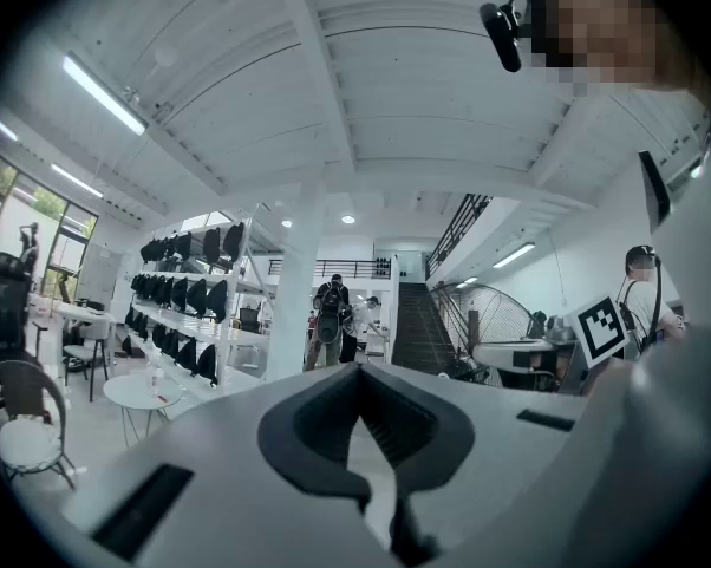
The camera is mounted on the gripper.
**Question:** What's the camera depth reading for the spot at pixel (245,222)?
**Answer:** Somewhere near 1.10 m.

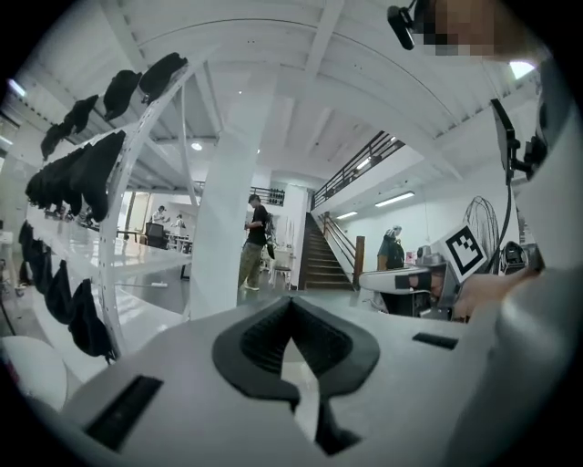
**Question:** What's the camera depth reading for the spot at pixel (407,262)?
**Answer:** Somewhere near 2.82 m.

